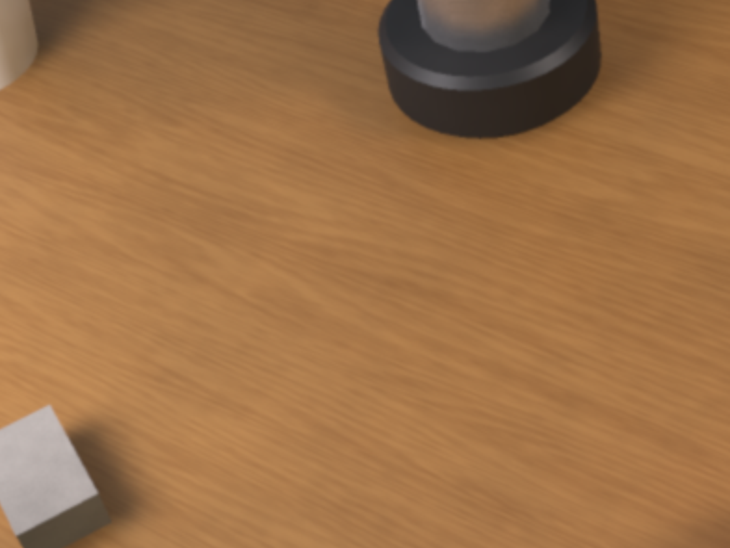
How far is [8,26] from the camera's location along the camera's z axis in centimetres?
80.0

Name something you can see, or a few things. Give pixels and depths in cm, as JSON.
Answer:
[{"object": "block", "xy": [41, 483], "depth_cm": 61.7}]

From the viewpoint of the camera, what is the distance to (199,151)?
760mm

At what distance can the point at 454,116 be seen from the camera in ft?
2.37

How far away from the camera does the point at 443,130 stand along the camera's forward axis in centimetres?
73.2

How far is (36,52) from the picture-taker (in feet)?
2.73

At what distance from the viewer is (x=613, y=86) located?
2.434ft

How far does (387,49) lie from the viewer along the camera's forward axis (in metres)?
0.73
